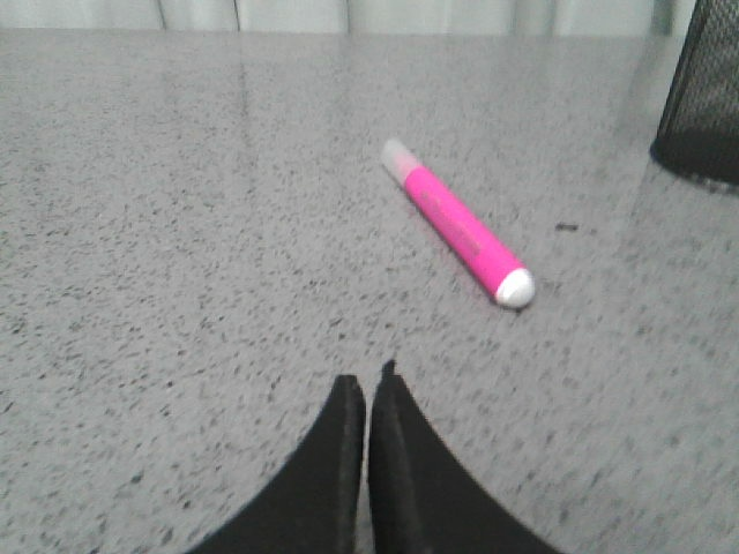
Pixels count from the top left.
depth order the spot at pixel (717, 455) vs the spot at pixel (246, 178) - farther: the spot at pixel (246, 178)
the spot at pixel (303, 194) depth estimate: 28.6 centimetres
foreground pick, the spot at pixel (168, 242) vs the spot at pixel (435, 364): the spot at pixel (435, 364)
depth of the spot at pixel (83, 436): 16.4 centimetres
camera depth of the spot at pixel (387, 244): 24.9 centimetres
